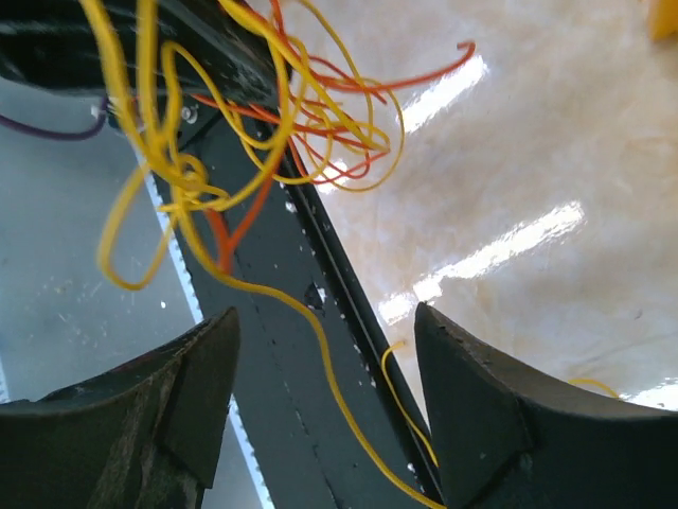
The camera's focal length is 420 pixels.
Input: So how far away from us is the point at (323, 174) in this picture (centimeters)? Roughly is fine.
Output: 28 centimeters.
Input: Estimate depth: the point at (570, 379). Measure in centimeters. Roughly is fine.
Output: 21 centimeters.
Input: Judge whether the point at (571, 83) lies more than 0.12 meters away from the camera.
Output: Yes.
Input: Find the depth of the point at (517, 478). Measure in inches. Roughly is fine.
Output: 3 inches.
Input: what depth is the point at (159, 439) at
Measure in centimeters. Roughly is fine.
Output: 8 centimeters.
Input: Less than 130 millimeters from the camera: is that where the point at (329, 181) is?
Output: No.
